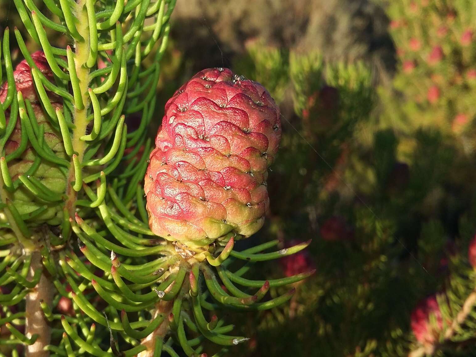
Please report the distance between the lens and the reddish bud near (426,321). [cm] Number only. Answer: 41.8
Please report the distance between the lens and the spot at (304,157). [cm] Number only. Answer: 50.9
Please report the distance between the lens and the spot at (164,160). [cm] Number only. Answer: 22.8
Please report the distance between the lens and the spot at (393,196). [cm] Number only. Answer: 53.7
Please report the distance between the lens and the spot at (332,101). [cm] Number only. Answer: 47.6
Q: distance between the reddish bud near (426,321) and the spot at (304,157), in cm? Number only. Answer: 14.5
